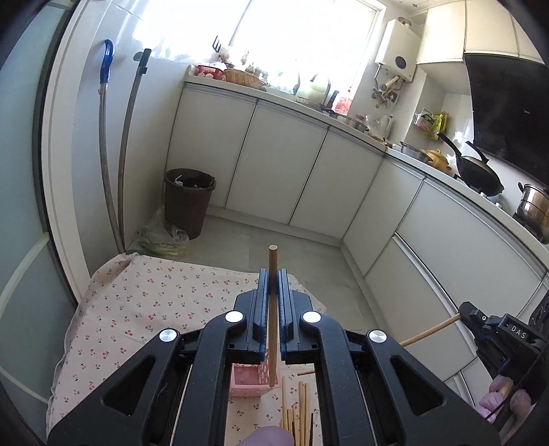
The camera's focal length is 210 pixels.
Seen from the camera, pixel (393,168) lies at a depth of 103.3 cm.
Along the camera's viewing axis, pixel (135,225) is 83.4 cm out.
The depth gap between pixel (201,374) and the farther pixel (245,157) is 103.7 cm.
Pixel (301,50) has a depth from the camera of 127.6 cm.
The Euclidean distance from pixel (201,374) to pixel (393,168) measures 125.8 cm.
The distance of pixel (370,150) from pixel (247,258) is about 93.3 cm.
